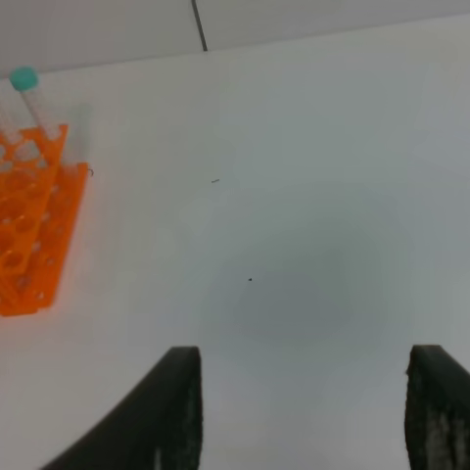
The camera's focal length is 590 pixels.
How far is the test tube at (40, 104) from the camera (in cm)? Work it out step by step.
Physical span ≈ 6.7 cm
Edge pixels: (17, 68), (60, 135)
Apparent span = √((60 - 17)² + (135 - 68)²) = 80 px
Depth = focal length · physical span / apparent span = 590 · 6.7 / 80 = 49.4 cm
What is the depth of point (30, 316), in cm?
46.6
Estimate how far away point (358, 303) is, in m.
0.437
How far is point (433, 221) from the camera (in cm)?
47.8
